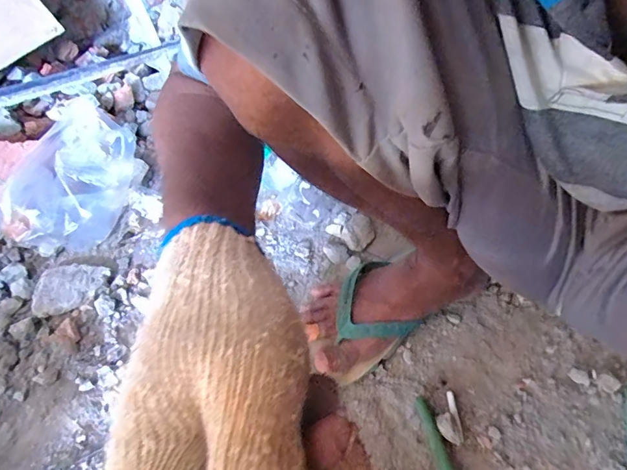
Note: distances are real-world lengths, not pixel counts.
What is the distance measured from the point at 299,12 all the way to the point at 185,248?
10.5cm

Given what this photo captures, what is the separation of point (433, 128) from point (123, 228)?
0.617 meters

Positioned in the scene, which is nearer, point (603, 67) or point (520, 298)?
point (603, 67)

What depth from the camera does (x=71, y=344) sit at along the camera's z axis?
0.538 metres

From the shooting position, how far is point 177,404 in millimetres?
137

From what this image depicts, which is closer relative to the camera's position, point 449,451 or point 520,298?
point 449,451

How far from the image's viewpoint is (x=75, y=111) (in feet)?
2.225

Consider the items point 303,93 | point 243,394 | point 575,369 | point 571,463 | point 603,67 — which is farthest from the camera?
point 575,369

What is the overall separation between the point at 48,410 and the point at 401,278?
16.78 inches

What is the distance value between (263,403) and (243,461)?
0.054 feet

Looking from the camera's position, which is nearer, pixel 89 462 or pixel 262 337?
pixel 262 337

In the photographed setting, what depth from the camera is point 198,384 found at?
0.450ft

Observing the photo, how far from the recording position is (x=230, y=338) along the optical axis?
0.143 m

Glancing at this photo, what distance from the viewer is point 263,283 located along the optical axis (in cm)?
16.8

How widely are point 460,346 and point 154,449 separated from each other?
0.452 metres

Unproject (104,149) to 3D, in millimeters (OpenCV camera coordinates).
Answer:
(-337, -138, 702)

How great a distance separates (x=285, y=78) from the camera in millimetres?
174

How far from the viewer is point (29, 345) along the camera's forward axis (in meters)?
0.536

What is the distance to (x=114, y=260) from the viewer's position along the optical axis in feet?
2.114

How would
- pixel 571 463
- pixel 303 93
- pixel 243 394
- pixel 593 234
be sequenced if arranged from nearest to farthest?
1. pixel 243 394
2. pixel 303 93
3. pixel 593 234
4. pixel 571 463

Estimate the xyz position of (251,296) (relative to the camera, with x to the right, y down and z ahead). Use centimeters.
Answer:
(-2.2, 2.2, 16.0)

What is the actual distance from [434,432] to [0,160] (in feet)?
2.279

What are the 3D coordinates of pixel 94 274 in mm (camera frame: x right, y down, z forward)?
(-306, 55, 607)
